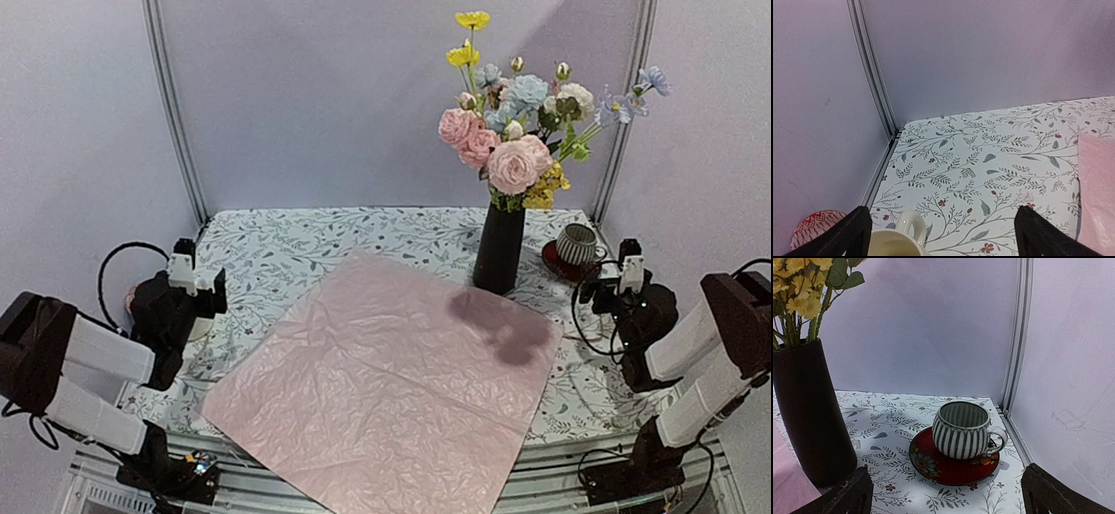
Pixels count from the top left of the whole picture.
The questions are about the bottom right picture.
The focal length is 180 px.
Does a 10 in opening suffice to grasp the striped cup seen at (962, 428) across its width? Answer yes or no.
yes
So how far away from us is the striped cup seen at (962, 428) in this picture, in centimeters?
25.9 cm
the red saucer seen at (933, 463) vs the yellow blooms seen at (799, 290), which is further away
the red saucer
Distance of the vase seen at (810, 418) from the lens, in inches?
6.9 in
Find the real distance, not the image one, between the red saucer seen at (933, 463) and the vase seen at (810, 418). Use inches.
7.9 in
